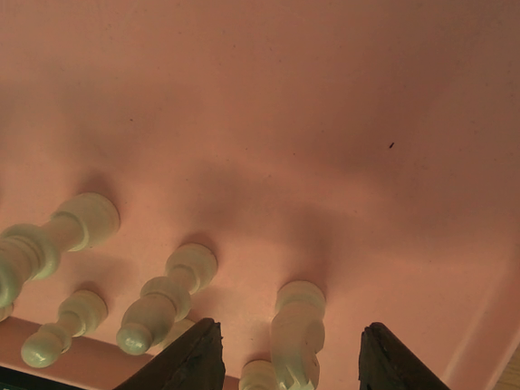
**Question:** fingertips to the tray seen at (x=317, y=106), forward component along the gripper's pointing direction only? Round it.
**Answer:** 3 cm

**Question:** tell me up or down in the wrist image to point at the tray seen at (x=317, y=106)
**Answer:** up

